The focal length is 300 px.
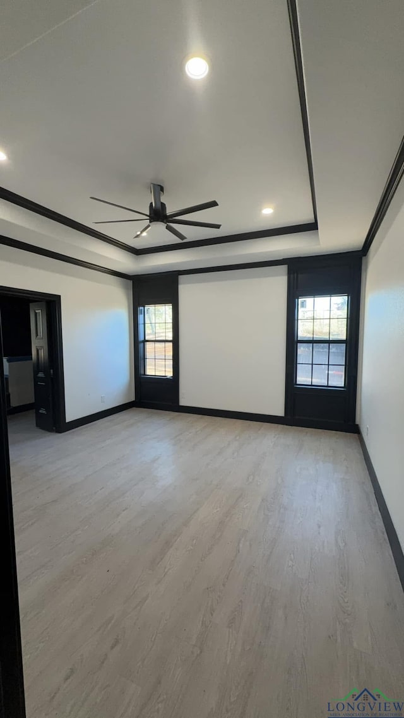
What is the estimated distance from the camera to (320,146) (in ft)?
6.33

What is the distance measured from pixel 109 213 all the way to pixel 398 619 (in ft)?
13.9

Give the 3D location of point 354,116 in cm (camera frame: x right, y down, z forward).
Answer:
(86, -137, 168)

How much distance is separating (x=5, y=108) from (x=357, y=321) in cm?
441

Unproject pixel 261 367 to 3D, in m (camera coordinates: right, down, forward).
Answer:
(0.99, 0.14, 5.02)

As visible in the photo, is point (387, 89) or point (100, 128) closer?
point (387, 89)

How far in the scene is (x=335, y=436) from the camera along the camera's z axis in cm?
434

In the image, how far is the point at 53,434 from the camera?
4535mm

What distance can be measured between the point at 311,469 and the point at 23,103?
3.94 metres

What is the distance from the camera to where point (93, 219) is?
371cm

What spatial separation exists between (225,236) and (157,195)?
5.80 feet

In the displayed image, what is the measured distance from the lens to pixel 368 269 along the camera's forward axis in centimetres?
399

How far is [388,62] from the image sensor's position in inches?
52.9

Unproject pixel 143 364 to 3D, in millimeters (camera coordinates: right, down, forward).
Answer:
(-1214, 125, 6199)

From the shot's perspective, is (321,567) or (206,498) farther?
(206,498)

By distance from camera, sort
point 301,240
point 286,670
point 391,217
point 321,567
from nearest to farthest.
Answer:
point 286,670
point 321,567
point 391,217
point 301,240

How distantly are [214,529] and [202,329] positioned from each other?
3655 millimetres

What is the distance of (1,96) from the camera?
183 cm

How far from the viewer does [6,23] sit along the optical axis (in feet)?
4.17

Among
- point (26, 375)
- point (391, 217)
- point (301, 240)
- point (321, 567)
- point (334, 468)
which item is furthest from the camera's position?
point (26, 375)

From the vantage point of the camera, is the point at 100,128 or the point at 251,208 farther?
the point at 251,208

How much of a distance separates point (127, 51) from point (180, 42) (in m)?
0.29

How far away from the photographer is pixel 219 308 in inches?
208
